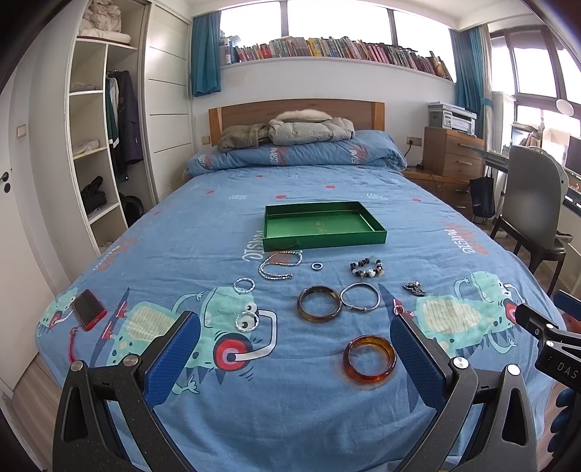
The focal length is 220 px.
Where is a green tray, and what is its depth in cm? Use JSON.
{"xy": [329, 223], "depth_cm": 63.1}
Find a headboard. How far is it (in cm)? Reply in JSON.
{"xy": [368, 115], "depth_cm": 165.0}
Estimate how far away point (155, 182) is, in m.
1.366
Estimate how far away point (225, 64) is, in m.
1.462
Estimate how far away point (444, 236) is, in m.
0.555
